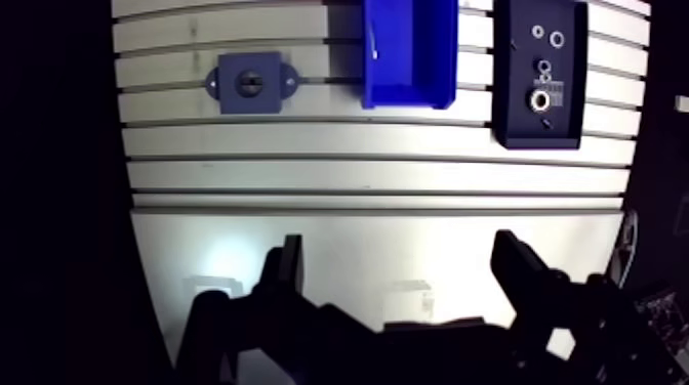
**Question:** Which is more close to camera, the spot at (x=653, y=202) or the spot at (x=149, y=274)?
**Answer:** the spot at (x=149, y=274)

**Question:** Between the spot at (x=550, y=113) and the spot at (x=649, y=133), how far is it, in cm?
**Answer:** 155.4 cm

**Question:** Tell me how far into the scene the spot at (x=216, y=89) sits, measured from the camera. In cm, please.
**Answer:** 46.8 cm

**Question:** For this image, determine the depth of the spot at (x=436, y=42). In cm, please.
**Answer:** 42.7 cm

